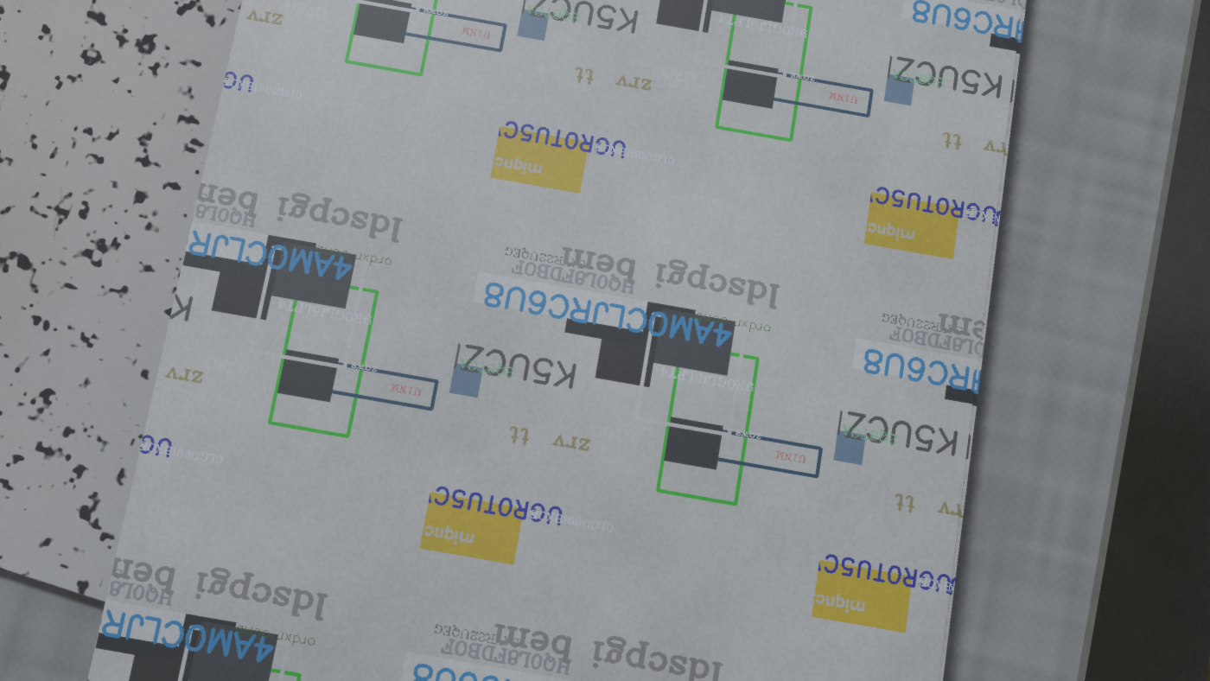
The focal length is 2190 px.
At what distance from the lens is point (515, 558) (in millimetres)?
402

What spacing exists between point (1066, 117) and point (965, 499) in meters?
0.084

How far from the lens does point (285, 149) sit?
0.419 m

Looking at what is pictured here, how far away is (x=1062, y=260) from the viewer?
17.48 inches

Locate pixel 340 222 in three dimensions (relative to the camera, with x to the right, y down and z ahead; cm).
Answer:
(-5.0, -2.2, 41.6)

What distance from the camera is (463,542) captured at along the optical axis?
0.402m

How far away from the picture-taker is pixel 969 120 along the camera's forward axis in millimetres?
429

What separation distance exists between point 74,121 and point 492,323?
0.097 m

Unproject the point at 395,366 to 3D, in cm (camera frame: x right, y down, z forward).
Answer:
(-3.9, 0.5, 41.0)

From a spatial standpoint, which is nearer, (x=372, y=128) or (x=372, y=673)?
(x=372, y=673)

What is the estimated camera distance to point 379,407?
0.407 meters

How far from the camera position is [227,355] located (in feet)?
1.340

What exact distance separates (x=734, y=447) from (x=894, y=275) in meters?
0.046

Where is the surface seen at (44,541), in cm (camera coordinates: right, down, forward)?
(-10.6, 3.8, 41.5)

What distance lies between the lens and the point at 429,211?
418 mm

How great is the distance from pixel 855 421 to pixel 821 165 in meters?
0.051

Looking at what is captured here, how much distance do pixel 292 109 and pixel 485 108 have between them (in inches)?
1.46

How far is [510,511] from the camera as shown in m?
0.404
